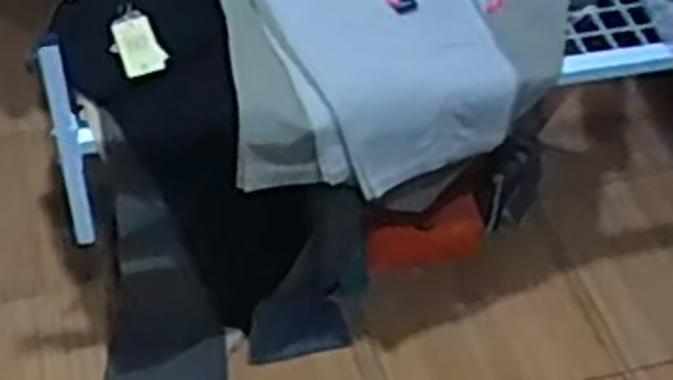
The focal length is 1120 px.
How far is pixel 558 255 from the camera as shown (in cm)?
201.8

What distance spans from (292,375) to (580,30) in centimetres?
71.5

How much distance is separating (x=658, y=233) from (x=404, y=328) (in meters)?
0.52

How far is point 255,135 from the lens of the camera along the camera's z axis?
152.1cm

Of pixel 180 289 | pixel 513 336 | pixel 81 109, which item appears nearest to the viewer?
pixel 81 109

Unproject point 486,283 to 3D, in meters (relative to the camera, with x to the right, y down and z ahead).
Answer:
(0.259, 0.161, 1.957)

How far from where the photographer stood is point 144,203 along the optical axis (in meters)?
1.57

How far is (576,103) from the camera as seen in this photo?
2.12 meters

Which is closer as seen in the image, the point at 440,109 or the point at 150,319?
the point at 440,109

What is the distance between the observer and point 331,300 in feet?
6.13

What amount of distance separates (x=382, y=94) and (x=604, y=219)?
2.243ft

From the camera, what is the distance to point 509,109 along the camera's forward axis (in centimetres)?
166.5

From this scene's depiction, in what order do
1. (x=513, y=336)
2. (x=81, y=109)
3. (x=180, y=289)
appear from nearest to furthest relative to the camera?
1. (x=81, y=109)
2. (x=180, y=289)
3. (x=513, y=336)

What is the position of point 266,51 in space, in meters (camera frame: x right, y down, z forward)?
(-0.099, -0.195, 1.562)

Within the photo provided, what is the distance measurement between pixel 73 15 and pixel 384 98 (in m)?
0.46

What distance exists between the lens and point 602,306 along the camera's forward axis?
6.395ft

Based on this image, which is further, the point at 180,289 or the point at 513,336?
the point at 513,336

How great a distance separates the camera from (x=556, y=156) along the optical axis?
2130 millimetres

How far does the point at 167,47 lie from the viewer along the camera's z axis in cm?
156.6

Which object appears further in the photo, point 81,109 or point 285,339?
point 285,339

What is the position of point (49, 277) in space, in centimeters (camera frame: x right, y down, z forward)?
(-51.8, 15.9, 199.2)

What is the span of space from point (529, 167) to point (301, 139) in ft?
2.16

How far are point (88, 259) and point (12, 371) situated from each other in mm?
286
